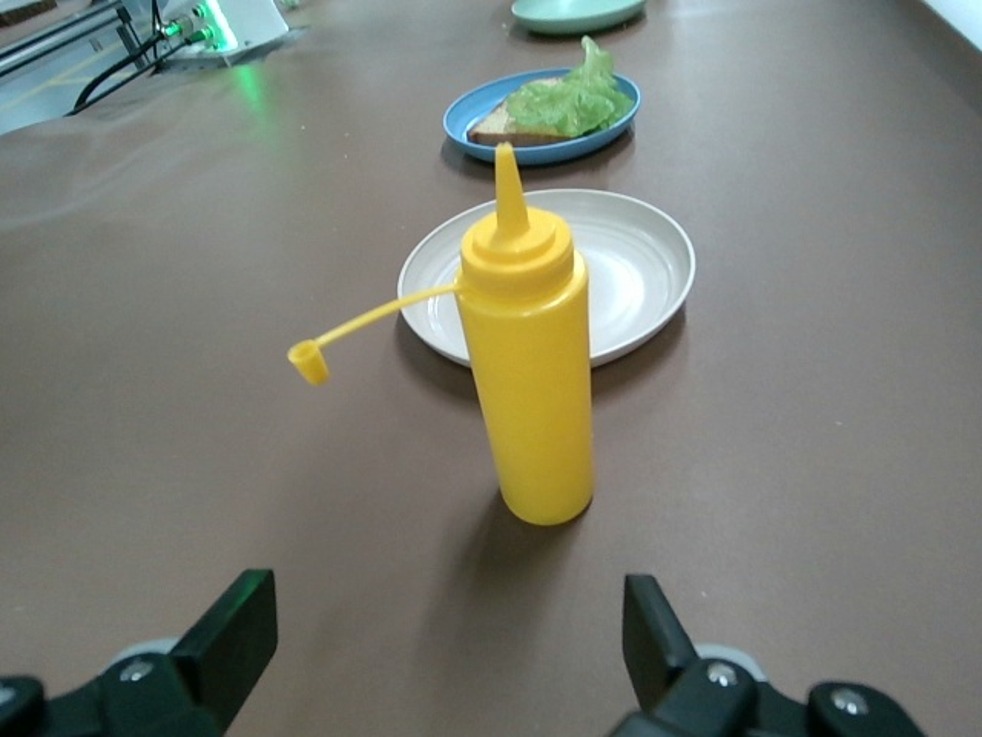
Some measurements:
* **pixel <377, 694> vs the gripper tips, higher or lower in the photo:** lower
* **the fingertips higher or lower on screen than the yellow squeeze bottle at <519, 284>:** lower
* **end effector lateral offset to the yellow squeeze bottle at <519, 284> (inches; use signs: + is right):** 0.7
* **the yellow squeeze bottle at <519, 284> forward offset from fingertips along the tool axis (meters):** 0.038
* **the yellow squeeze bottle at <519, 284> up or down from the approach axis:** up
